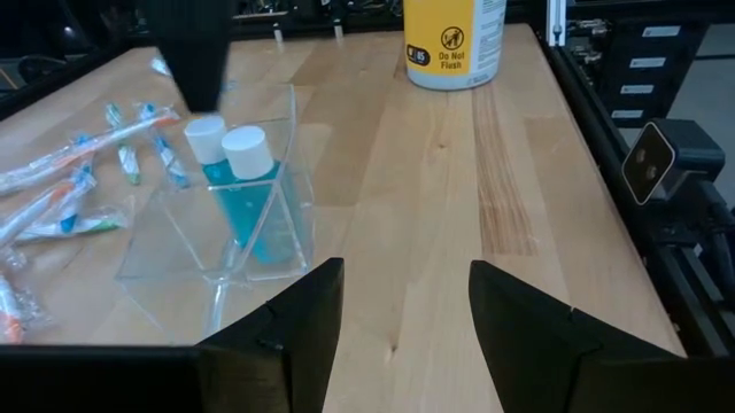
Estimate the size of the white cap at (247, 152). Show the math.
True span ≈ 3.1 cm
Edge pixels: (239, 127), (255, 177)
Apparent span = √((255 - 239)² + (177 - 127)²) = 52 px
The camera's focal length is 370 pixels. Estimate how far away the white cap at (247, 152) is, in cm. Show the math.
Distance from the camera = focal length × true span / apparent span = 370 × 3.1 / 52 = 22.1 cm
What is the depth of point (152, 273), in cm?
26.2
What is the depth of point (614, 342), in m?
0.06
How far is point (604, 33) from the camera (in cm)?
57.0
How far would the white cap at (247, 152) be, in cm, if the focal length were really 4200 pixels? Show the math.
Distance from the camera = focal length × true span / apparent span = 4200 × 3.1 / 52 = 250.4 cm
